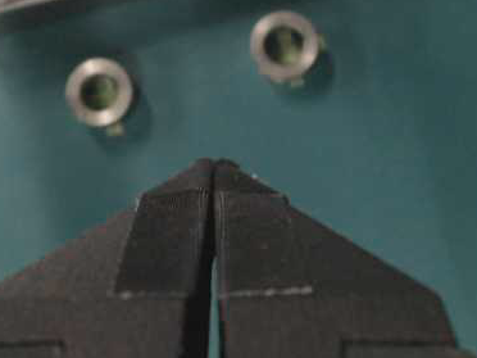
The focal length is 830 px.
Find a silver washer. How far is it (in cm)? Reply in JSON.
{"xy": [96, 67], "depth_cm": 31.2}
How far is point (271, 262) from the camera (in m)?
0.101
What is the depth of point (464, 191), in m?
0.302
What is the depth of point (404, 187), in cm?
30.5
